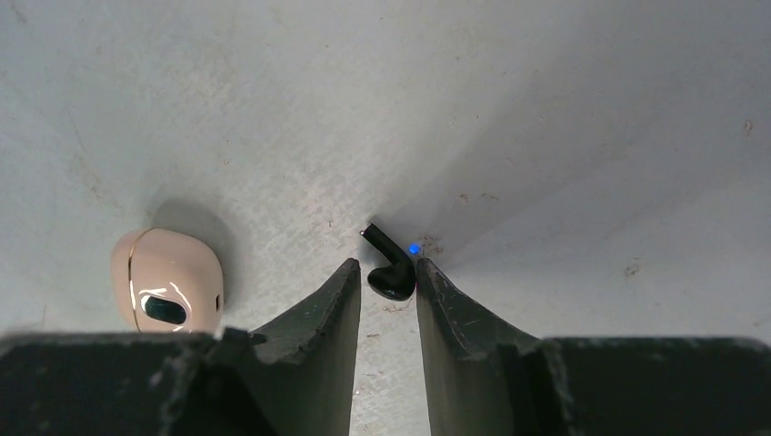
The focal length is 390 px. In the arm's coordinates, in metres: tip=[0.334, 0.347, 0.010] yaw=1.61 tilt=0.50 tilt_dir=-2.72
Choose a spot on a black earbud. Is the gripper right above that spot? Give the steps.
Black earbud: at (392, 279)
Going straight down, the gripper lands at: (387, 264)
Gap right in the image ≈ 0.003 m
Gap up in the image ≈ -0.005 m
Image right, in the arm's axes = (cos(yaw), sin(yaw)) = (cos(1.61), sin(1.61)) = (-0.039, 0.999)
Image up, in the arm's axes = (-sin(yaw), cos(yaw)) = (-0.999, -0.039)
Move = gap right × image right + gap up × image up = 0.003 × (-0.039, 0.999) + (-0.005) × (-0.999, -0.039) = (0.005, 0.003) m
New position = tip + move = (0.334, 0.347) + (0.005, 0.003) = (0.339, 0.350) m
Distance to move = √(0.005² + 0.003²) = 0.006 m
Lined up (within 0.02 m)? 0.006 < 0.02, so yes
